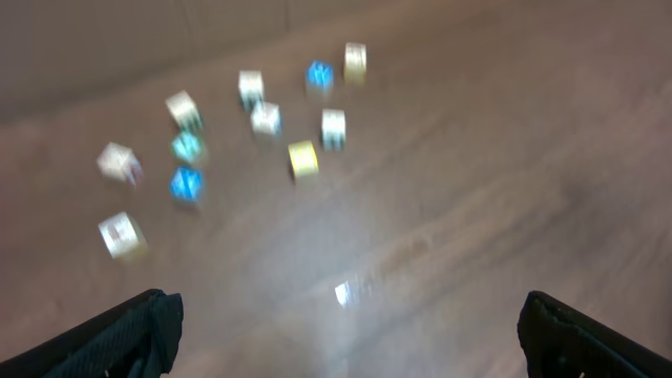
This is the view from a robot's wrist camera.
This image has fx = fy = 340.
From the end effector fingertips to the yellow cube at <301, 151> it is 33.8cm.
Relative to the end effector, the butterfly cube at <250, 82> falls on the left.
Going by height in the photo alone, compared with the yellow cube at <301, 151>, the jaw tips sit lower.
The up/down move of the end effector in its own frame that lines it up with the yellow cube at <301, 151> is 7.1cm down.
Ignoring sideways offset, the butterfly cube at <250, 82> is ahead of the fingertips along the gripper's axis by 40.6cm.
